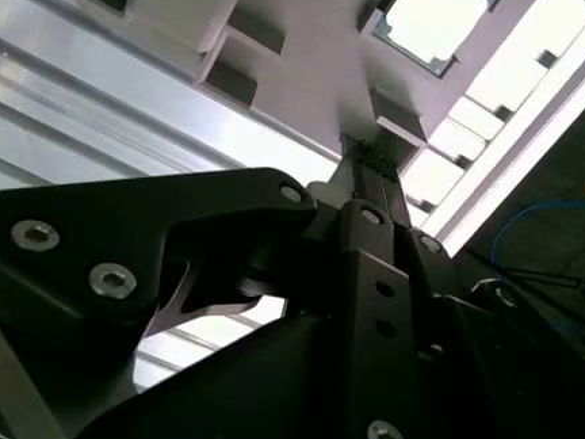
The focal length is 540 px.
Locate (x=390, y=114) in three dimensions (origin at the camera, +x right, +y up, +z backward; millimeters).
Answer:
(55, 59, -300)

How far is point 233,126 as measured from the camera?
1.109 ft

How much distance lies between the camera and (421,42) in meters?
0.288

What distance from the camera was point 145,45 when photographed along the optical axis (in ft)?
1.029

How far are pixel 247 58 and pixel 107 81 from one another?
0.284 feet

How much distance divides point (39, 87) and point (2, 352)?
0.290m

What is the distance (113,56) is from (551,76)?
0.854 feet

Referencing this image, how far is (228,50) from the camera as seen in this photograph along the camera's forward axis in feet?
1.001

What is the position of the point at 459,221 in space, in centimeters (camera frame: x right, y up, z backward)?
(11.7, -0.1, -37.0)

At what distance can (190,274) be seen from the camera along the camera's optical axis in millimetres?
109

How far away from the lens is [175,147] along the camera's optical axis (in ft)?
1.142

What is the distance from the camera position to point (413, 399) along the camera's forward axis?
0.077m

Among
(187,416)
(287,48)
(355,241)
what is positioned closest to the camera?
(187,416)

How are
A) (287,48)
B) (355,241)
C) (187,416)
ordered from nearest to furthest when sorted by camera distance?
1. (187,416)
2. (355,241)
3. (287,48)

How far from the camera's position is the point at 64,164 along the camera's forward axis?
35.8 cm

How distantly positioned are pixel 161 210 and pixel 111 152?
0.897ft

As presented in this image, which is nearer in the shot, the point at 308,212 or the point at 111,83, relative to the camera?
the point at 308,212

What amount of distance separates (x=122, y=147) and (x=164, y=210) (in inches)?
10.60

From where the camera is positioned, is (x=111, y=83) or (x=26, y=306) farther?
(x=111, y=83)

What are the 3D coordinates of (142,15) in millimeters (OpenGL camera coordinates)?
(-46, 63, -166)

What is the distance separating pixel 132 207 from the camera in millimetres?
95

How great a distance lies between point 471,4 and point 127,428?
0.278 m

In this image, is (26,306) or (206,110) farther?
(206,110)
